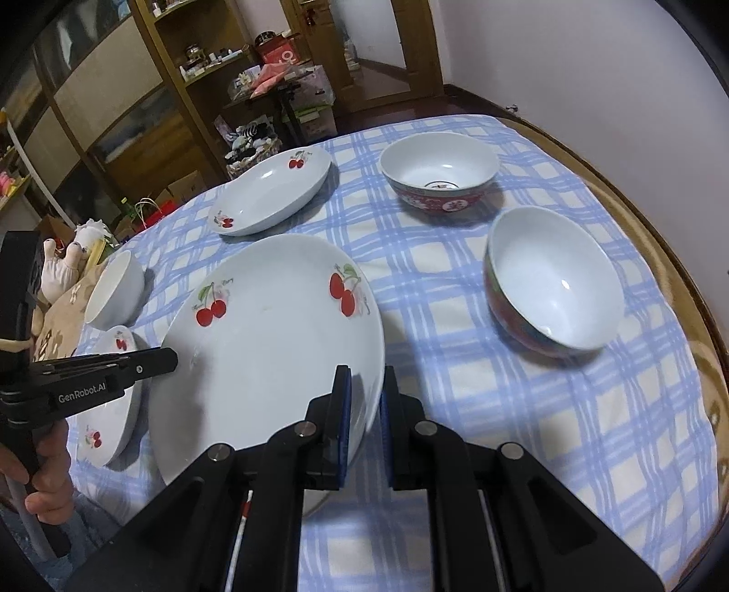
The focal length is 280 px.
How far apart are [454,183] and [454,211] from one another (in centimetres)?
5.6

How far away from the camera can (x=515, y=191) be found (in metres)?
0.251

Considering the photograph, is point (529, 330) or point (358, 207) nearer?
point (529, 330)

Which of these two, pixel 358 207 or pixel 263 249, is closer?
pixel 263 249

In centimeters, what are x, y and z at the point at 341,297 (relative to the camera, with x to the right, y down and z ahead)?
(-1.2, -0.3, 15.1)

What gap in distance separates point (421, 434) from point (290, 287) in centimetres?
14.0

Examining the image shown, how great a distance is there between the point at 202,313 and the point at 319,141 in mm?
1551

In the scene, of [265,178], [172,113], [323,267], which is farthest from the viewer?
[172,113]

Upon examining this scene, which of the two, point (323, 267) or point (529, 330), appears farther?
point (323, 267)

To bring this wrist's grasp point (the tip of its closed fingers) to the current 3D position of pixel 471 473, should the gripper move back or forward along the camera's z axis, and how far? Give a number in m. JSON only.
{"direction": "back", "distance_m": 0.073}

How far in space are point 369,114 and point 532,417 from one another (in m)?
1.970

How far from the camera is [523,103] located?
3.175 feet

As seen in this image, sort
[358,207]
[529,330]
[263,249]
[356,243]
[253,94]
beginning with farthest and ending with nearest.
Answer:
[253,94] → [358,207] → [356,243] → [263,249] → [529,330]

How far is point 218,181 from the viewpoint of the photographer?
123.8 centimetres

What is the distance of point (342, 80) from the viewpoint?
4.685 feet

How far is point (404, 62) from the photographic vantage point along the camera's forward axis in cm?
139.0

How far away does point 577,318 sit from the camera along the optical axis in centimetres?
16.6

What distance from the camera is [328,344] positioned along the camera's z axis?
0.156 m

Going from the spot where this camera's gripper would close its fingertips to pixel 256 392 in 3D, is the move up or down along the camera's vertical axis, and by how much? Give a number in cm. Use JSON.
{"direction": "down", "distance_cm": 2.3}

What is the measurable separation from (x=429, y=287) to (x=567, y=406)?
13.5cm

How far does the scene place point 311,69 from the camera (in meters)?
1.062

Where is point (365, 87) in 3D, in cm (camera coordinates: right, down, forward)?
(1.2, -151.6, 155.8)

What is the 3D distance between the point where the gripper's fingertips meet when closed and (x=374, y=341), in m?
0.025

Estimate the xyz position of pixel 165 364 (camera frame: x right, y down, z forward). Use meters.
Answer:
(-0.145, 0.046, 0.164)

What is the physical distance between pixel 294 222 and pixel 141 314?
25.8 centimetres

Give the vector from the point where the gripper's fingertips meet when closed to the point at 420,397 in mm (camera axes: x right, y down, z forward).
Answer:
(35, 24, 39)

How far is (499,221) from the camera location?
16.2 centimetres
